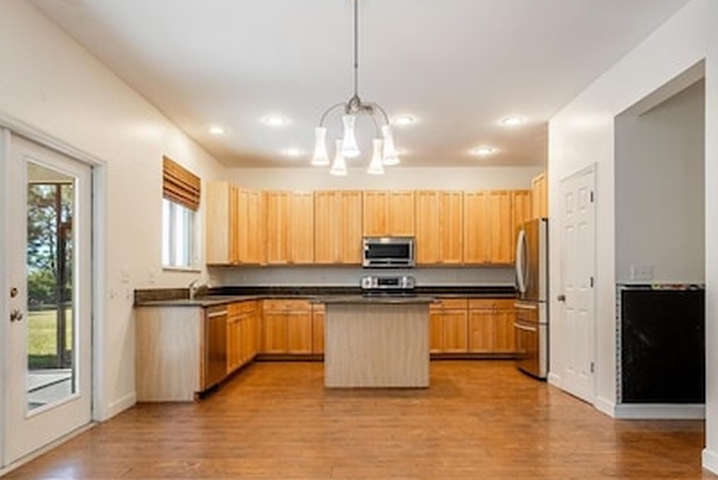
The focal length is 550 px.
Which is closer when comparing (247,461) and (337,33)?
(247,461)

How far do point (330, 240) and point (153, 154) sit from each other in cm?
297

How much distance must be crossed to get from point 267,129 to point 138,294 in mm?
2326

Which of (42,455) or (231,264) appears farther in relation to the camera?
(231,264)

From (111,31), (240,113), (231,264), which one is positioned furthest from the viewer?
(231,264)

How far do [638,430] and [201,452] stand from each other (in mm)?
3013

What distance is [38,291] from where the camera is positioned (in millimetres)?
3535

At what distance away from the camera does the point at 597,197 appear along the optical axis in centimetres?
454

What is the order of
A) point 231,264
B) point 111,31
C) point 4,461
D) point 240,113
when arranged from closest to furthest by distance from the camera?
point 4,461, point 111,31, point 240,113, point 231,264

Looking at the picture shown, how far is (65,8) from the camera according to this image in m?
3.49

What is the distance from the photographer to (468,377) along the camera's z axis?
19.7ft

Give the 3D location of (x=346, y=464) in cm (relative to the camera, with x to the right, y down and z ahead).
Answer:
(-7, 131, 307)

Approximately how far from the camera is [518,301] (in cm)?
640

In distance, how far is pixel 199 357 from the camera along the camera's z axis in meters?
4.88

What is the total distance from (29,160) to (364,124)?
349 cm

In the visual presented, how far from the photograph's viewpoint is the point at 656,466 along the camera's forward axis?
2993 millimetres

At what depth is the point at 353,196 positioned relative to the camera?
773 centimetres

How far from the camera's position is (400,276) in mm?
7735

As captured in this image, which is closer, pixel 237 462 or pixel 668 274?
pixel 237 462

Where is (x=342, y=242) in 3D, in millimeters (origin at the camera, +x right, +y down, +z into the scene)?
(-220, 59, 7694)

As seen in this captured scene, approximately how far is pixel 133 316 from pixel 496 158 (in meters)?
5.09

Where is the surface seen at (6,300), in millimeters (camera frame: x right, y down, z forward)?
(-1977, 346, 3096)

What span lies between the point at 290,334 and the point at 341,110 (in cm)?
328
